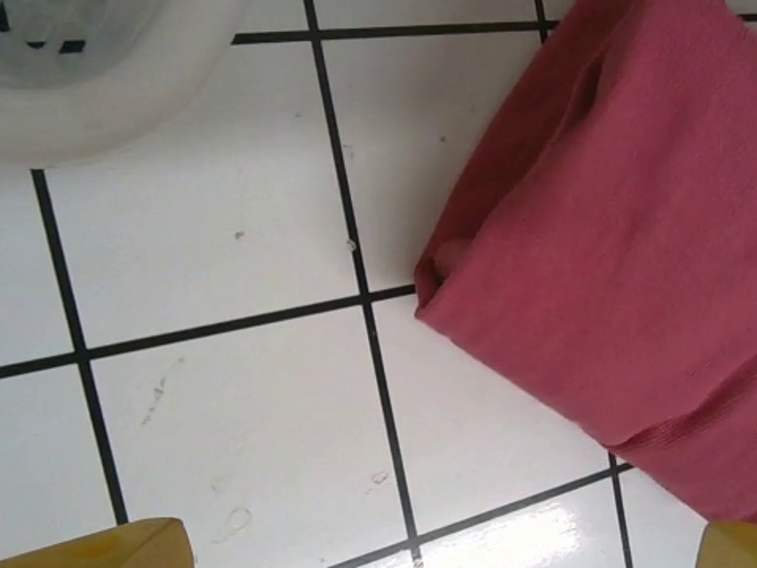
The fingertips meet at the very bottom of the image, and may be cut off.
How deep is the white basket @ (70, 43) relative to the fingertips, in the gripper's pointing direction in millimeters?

149

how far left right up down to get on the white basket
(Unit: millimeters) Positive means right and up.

-120, 64

